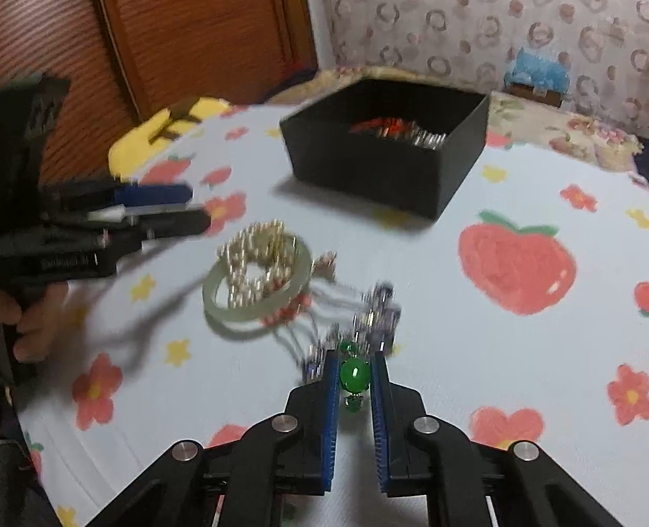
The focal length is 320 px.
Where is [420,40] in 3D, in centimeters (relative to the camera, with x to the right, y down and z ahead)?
(56.5, -143.4, 162.9)

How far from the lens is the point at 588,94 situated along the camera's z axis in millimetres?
1201

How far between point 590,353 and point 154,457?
0.24m

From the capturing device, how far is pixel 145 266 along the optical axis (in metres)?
0.24

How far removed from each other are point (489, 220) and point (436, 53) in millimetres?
2026

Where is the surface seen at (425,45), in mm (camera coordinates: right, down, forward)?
(596, -1403, 1637)

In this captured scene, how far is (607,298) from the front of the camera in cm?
13.8

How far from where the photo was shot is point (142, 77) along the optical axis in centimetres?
72.2

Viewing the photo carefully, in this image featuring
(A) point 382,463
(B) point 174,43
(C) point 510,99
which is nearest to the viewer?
(A) point 382,463

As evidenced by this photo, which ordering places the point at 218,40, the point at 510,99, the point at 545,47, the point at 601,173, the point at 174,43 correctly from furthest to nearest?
the point at 545,47 → the point at 510,99 → the point at 218,40 → the point at 174,43 → the point at 601,173

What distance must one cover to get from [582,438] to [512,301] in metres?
0.09

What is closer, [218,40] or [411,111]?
[411,111]

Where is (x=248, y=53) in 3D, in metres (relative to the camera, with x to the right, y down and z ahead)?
(-0.307, -0.799, 1.016)

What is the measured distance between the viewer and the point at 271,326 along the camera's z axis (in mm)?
176

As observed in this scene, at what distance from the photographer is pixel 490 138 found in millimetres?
275

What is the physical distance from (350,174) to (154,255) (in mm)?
171

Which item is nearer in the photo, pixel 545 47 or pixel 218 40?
pixel 218 40

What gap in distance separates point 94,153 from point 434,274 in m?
0.97

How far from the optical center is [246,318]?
0.17 m

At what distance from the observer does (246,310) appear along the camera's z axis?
16.7 centimetres

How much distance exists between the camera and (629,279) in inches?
5.54

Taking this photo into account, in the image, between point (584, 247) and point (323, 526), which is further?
point (584, 247)

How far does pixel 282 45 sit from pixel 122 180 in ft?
4.14
